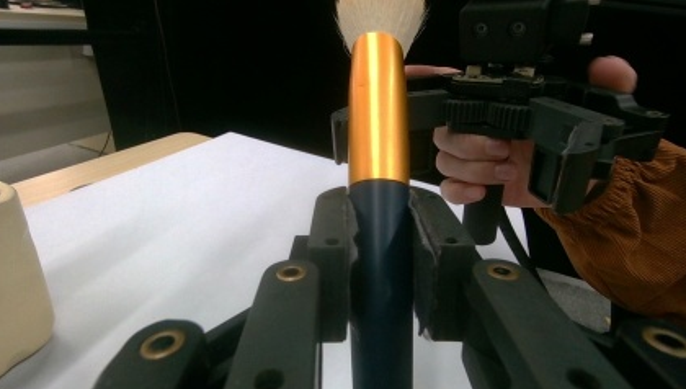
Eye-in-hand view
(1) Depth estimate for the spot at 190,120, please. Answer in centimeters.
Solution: 141.6 cm
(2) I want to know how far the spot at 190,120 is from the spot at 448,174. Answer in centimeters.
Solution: 140.3 cm
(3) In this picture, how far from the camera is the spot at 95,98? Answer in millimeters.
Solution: 1542 mm
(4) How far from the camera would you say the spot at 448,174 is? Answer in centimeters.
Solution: 22.2 cm
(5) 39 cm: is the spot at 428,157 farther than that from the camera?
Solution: No
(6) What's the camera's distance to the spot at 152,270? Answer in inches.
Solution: 11.9 in
